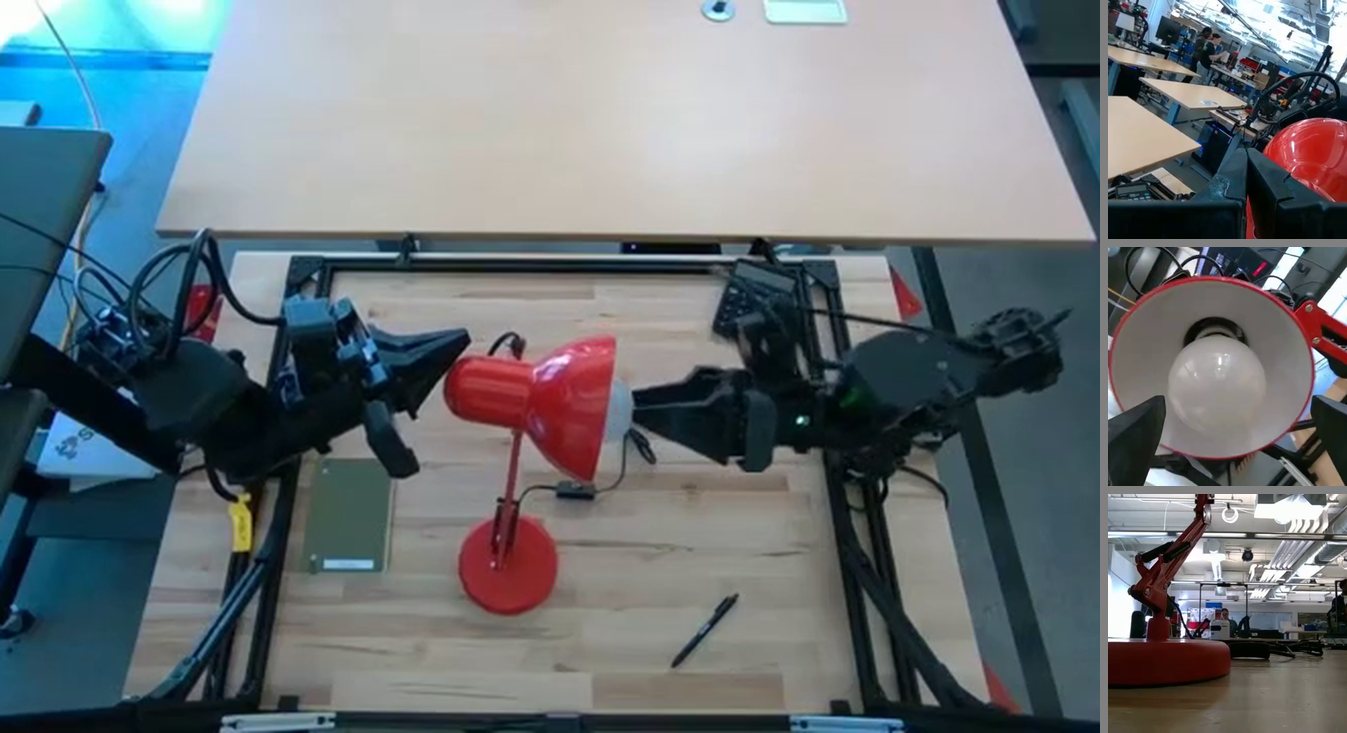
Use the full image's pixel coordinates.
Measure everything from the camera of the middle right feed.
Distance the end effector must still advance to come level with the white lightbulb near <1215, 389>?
around 0.017 meters
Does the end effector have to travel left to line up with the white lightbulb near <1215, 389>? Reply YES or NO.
YES
